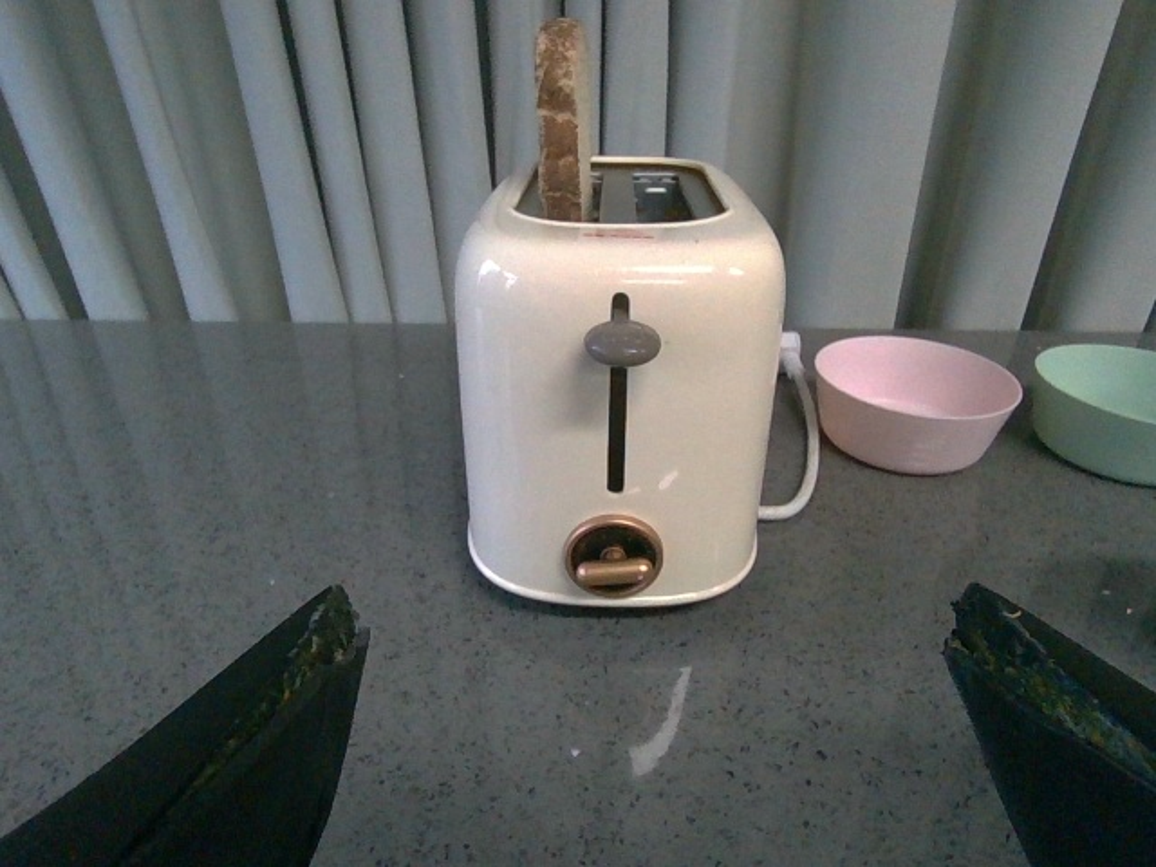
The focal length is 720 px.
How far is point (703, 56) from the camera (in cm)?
52.0
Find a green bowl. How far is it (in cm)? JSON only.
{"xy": [1113, 447], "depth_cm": 40.0}
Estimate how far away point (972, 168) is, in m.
0.571
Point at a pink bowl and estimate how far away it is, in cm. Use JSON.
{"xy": [916, 396], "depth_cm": 48.3}
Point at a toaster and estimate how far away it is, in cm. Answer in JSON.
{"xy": [620, 335], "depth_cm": 22.1}
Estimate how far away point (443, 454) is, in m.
0.437
